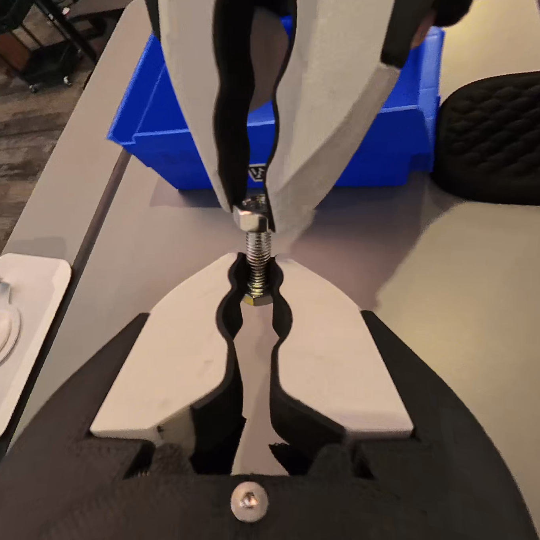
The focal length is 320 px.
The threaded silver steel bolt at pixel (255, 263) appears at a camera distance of 0.123 metres.
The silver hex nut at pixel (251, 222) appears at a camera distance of 0.112 metres.
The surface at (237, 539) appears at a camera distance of 0.045 metres.
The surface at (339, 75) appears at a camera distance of 0.076 metres.
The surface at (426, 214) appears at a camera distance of 0.295 metres.
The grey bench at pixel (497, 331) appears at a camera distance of 0.244 metres.
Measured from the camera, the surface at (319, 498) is 0.050 metres away.
